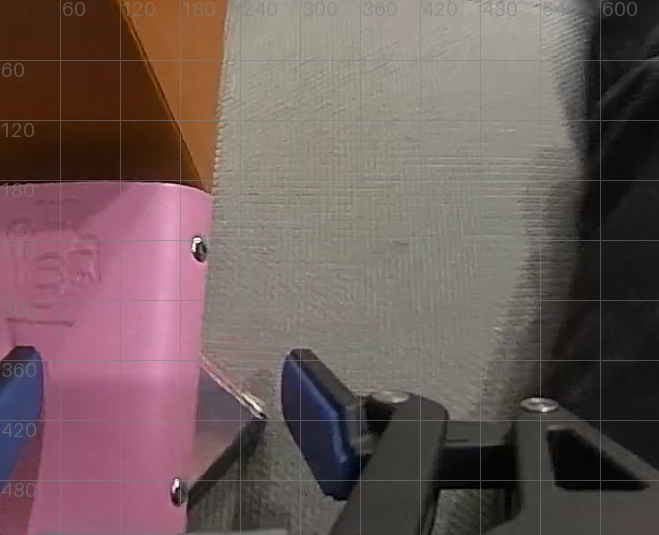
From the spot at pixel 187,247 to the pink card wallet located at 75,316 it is 35 millimeters.
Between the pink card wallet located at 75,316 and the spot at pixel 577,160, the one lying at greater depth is the spot at pixel 577,160.
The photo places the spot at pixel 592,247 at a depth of 208 millimeters.
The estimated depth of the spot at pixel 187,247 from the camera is 178 millimeters.
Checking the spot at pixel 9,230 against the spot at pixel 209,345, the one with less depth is the spot at pixel 9,230.
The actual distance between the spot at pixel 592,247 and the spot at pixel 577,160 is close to 39 millimeters.
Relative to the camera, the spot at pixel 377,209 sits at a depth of 222 millimeters.
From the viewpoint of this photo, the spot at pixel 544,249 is 217 millimeters away.
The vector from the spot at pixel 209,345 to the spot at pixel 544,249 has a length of 111 millimeters.
